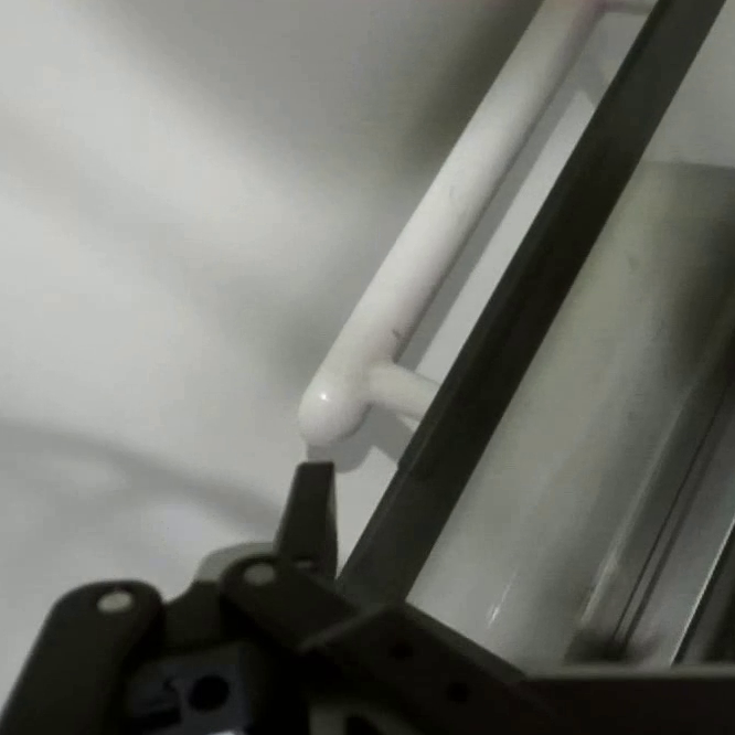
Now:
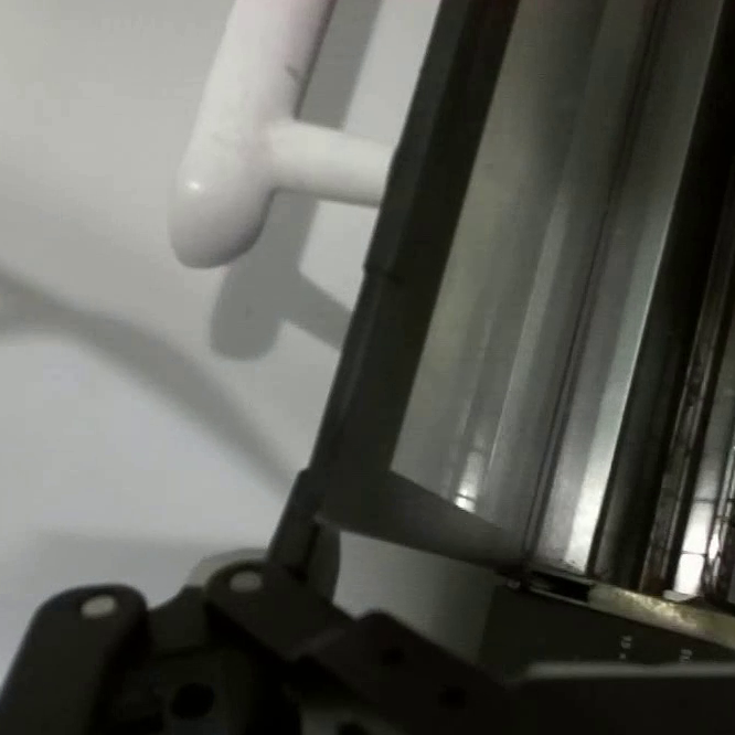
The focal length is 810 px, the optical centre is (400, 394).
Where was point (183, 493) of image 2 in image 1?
hidden
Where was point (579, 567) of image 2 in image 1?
hidden
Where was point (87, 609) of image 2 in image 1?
on the gripper
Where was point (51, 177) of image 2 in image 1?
[277, 355]
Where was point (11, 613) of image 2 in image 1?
hidden
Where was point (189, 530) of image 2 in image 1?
hidden
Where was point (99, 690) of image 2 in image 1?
on the gripper
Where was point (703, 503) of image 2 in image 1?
out of view
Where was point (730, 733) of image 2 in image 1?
on the gripper
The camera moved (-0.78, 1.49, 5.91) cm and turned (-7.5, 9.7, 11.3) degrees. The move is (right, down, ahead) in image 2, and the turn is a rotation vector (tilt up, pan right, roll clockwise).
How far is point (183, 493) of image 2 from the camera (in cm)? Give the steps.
In image 1: hidden, so can't triangulate
Depth by eye ≈ 20.9 cm
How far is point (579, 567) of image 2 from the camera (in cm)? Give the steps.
In image 1: hidden, so can't triangulate
Depth by eye ≈ 29.4 cm
